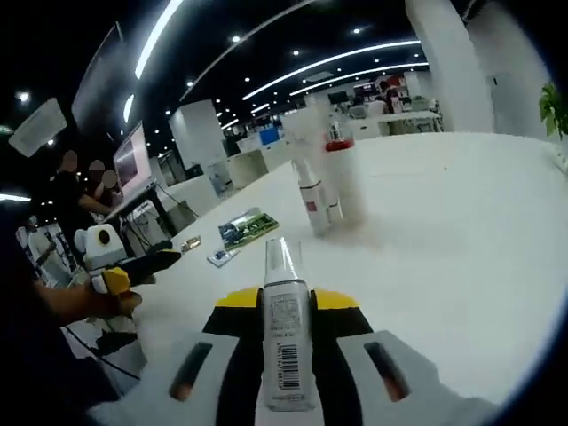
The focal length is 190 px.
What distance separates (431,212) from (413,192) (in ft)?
0.270

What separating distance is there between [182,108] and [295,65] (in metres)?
3.085

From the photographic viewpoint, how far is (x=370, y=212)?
0.985ft

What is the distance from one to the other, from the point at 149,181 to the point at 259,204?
1.417 feet

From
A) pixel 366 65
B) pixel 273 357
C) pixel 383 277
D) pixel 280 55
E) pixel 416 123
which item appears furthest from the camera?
pixel 366 65

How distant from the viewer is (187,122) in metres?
3.801

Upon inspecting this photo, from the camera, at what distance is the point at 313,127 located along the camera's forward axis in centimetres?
25.1

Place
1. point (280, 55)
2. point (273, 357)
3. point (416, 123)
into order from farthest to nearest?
point (280, 55) > point (416, 123) > point (273, 357)

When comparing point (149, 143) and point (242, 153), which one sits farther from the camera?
point (149, 143)

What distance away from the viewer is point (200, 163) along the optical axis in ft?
13.594

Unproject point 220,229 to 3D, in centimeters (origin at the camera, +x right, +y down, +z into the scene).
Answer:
(-16.6, 5.3, 44.2)

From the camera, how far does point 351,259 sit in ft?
0.728

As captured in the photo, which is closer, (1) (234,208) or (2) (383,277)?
(2) (383,277)

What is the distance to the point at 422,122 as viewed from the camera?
267.9 cm

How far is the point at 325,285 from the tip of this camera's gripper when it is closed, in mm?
85

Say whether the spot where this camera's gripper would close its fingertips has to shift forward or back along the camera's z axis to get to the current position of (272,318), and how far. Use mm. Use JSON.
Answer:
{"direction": "back", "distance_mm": 46}

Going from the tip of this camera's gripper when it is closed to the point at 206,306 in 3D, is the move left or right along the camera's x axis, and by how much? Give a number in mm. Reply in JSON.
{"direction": "left", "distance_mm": 125}

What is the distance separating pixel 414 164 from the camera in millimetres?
413

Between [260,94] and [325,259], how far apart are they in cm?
560.2

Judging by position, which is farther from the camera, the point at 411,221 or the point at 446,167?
the point at 446,167

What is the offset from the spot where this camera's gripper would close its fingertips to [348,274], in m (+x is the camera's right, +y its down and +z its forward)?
(0.059, 0.023, 0.074)

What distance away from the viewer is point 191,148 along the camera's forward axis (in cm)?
402.5

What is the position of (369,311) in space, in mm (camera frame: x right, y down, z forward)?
(78, 98, 147)

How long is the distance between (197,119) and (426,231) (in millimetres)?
5033

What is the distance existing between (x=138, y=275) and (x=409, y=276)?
0.359m

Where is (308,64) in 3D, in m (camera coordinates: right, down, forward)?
(0.528, -3.699, 3.787)

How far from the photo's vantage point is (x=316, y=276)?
8.57 inches
